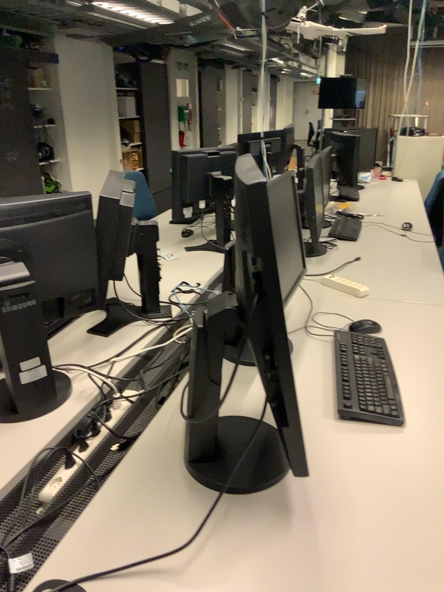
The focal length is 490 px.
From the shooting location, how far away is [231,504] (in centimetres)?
97

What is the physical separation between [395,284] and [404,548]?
1.40 metres

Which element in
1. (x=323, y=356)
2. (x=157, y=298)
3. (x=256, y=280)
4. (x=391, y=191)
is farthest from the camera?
(x=391, y=191)

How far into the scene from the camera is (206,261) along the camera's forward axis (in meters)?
2.44

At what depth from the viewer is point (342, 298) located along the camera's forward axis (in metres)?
1.98

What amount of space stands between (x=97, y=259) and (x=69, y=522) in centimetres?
71

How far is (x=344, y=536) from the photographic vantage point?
0.90 m

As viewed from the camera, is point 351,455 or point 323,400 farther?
point 323,400

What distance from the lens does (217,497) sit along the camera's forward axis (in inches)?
38.9

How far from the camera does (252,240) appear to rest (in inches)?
30.4

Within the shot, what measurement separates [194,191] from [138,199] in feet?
2.83

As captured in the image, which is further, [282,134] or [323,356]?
[282,134]

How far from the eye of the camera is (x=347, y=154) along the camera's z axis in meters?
3.92

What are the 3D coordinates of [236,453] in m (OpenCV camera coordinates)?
(0.03, 0.36, 1.08)

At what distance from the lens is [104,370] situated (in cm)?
144

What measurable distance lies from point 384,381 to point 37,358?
93 centimetres

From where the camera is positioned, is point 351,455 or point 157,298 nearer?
point 351,455

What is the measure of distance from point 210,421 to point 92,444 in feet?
1.13

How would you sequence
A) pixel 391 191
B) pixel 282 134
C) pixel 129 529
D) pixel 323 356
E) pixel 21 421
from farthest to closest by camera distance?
1. pixel 391 191
2. pixel 282 134
3. pixel 323 356
4. pixel 21 421
5. pixel 129 529

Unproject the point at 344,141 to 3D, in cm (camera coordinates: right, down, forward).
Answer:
(96, -116, 383)

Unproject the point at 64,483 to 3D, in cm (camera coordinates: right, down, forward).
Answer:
(-35, 43, 109)

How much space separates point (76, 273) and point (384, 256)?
5.46 ft

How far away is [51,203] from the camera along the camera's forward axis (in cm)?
130
